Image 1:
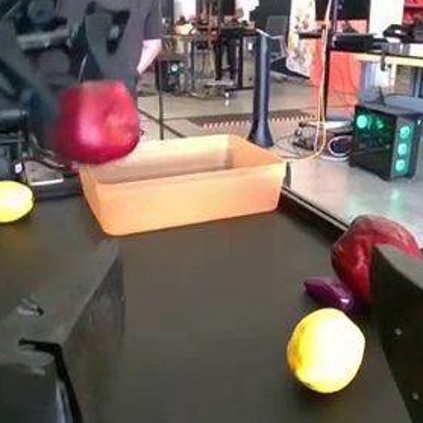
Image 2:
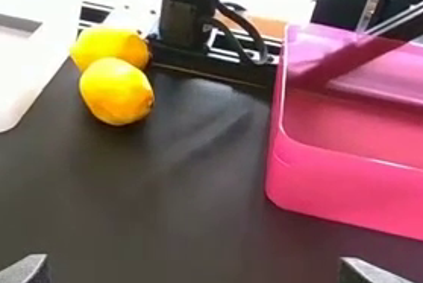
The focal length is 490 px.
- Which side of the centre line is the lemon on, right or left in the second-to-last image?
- right
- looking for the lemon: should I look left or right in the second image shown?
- left
